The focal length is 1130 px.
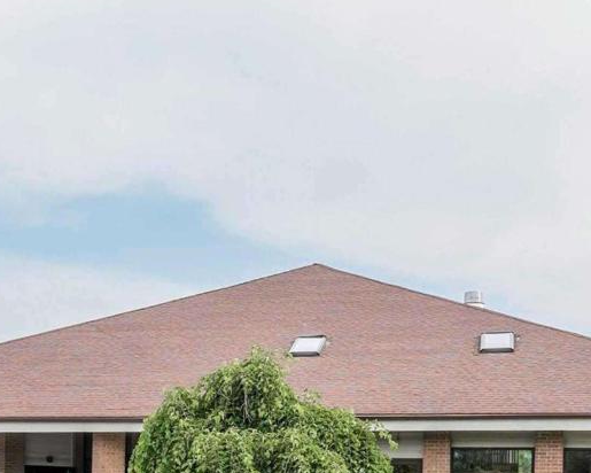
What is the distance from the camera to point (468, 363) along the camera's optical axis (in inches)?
1030

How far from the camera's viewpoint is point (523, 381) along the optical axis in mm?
24692

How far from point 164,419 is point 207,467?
4.84 ft

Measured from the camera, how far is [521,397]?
23725 millimetres

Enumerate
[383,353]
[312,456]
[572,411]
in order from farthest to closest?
[383,353] → [572,411] → [312,456]

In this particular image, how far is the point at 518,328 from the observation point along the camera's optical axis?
92.7ft

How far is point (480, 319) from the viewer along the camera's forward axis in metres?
29.0

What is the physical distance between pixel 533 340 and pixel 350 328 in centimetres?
468

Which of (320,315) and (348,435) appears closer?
(348,435)

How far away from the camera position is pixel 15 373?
94.3ft

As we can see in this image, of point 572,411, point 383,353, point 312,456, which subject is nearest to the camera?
point 312,456

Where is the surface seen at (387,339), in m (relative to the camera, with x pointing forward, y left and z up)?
(28.26, -2.29, -2.57)

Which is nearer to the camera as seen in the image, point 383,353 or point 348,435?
point 348,435

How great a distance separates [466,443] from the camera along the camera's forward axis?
78.8ft

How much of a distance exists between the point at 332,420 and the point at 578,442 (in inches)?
256

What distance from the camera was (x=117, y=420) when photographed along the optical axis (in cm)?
2461

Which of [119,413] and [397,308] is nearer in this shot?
[119,413]

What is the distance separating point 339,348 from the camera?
27956 mm

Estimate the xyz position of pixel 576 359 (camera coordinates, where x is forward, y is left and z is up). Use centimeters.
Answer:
(2601, -646, -284)

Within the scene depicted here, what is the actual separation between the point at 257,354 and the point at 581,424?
24.0ft

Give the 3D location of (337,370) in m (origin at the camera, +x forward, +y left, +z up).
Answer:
(26.56, -1.00, -3.15)

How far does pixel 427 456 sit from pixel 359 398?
75.3 inches

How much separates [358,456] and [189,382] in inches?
290
